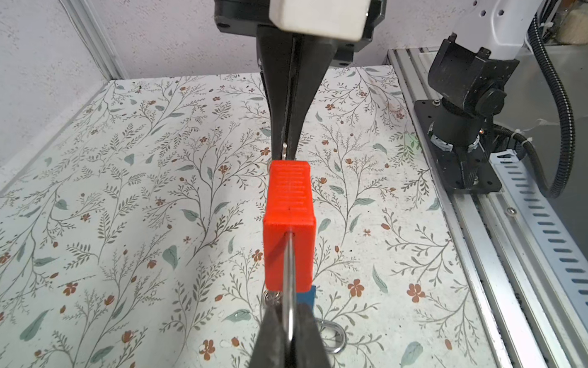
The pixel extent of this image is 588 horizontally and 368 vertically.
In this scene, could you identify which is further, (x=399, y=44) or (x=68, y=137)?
(x=399, y=44)

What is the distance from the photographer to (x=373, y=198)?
39.6cm

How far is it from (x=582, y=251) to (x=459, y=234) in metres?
0.124

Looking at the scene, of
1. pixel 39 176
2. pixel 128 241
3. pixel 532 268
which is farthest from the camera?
pixel 39 176

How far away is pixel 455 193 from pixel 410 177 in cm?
6.0

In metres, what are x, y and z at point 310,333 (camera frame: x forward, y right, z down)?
(0.081, 0.004, 0.038)

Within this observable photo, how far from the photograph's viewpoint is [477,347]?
0.282m

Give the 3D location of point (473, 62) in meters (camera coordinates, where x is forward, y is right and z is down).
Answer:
(0.325, 0.214, -0.137)

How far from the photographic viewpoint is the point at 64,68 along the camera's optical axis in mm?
620

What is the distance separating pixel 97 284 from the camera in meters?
0.352

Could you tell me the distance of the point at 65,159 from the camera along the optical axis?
51.0 cm

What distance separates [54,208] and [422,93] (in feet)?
2.202

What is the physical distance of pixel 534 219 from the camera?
353 millimetres

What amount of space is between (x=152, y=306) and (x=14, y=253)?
243mm

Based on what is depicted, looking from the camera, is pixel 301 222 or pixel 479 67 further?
pixel 479 67

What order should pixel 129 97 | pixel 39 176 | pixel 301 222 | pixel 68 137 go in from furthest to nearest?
pixel 129 97 → pixel 68 137 → pixel 39 176 → pixel 301 222

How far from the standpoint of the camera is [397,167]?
42.9cm

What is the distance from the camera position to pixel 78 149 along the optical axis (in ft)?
1.726

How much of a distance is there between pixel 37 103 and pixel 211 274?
55.7 centimetres

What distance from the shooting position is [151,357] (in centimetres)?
29.8

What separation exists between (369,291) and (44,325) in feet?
1.222

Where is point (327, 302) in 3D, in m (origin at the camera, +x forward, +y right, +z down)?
(0.317, 0.036, 0.120)
